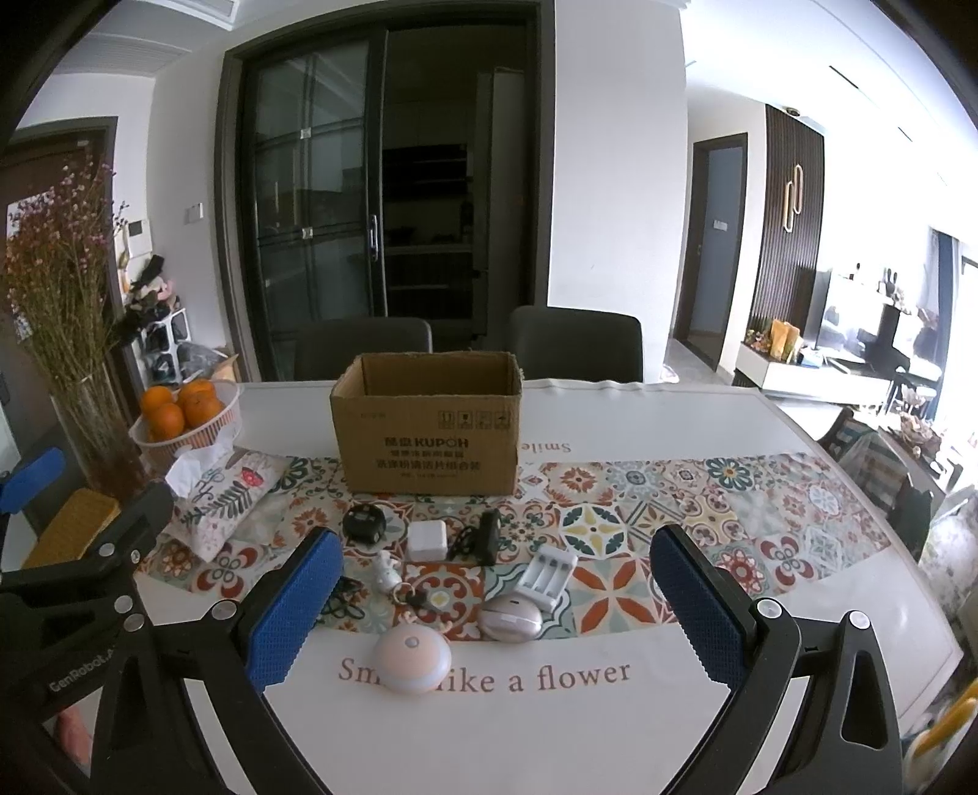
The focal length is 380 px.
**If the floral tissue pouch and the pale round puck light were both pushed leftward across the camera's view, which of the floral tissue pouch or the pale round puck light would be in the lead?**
The floral tissue pouch

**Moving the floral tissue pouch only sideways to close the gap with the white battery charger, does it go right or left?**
Right

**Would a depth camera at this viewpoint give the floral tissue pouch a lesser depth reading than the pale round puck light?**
No

